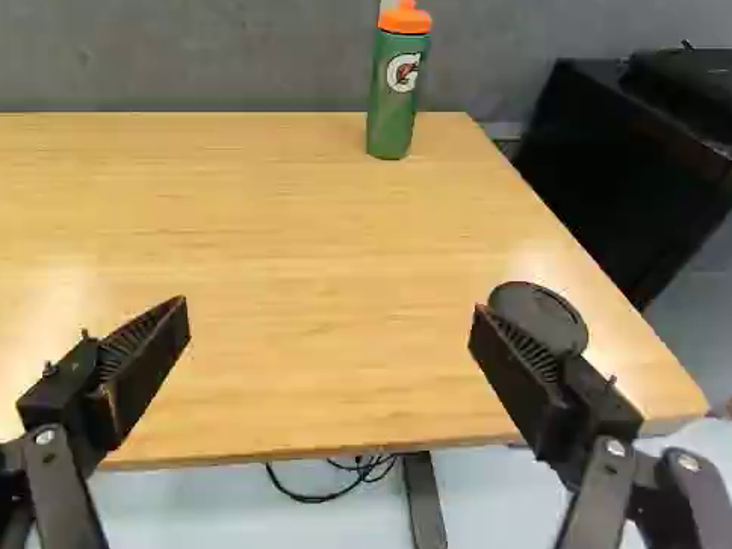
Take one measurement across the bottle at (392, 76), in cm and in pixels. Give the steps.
True size ≈ 6.5 cm
Endpoints: (373, 74), (419, 81)
Size in pixels = sqrt((419 - 373)^2 + (81 - 74)^2) = 47 px
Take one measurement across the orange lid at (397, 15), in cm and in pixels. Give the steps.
True size ≈ 6.4 cm
Endpoints: (380, 15), (430, 15)
Size in pixels = 430 - 380 = 50 px
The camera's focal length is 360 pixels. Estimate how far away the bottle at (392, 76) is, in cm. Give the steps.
Depth = focal length * true size / size in pixels = 360 * 6.5 / 47 = 49.8 cm
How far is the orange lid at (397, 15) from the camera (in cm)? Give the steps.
Depth = focal length * true size / size in pixels = 360 * 6.4 / 50 = 46.1 cm
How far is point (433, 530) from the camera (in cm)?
72.2
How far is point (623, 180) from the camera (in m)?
0.558
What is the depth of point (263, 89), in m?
0.707
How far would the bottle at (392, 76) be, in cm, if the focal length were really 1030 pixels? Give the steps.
Depth = focal length * true size / size in pixels = 1030 * 6.5 / 47 = 142.4 cm
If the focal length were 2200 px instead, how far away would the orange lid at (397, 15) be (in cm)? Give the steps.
Depth = focal length * true size / size in pixels = 2200 * 6.4 / 50 = 281.6 cm
